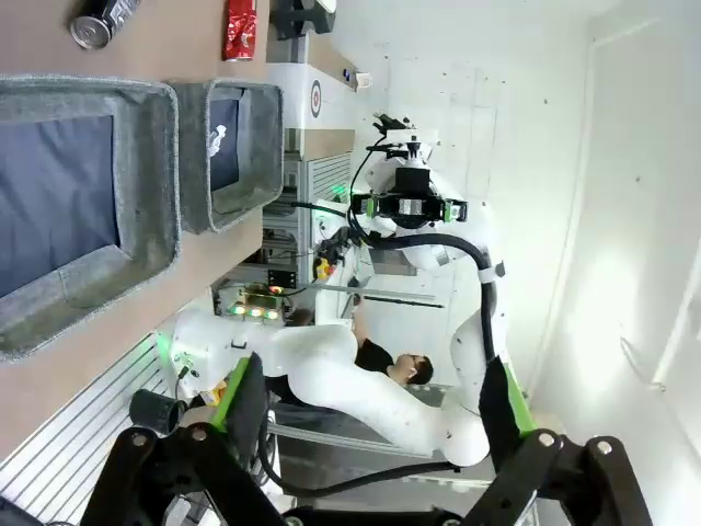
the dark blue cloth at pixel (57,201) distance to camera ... 33.1 cm.
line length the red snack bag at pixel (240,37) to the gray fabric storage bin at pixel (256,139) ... 21.4 cm.
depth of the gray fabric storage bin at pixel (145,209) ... 45.5 cm.
